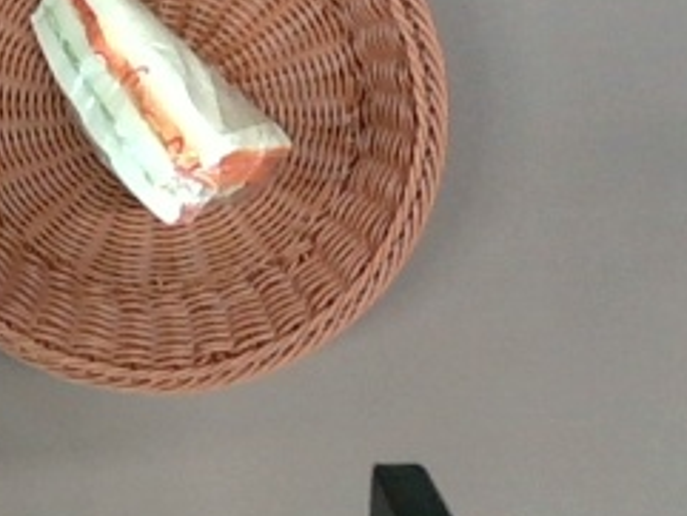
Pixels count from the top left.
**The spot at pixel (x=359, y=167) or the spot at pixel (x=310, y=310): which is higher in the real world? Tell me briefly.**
The spot at pixel (x=310, y=310) is higher.

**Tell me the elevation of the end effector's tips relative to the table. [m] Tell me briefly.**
I'd estimate 0.439 meters.

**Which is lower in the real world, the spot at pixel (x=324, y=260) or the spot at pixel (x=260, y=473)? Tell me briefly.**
It's the spot at pixel (x=260, y=473).

